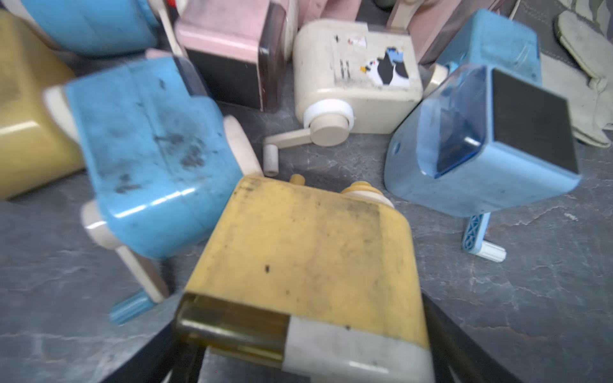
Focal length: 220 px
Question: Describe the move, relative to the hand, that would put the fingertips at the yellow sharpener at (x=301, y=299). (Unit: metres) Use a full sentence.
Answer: Measured from the fingertips in the gripper frame, the yellow sharpener at (x=301, y=299) lies 0.002 m to the left, 0.031 m up and 0.019 m back.

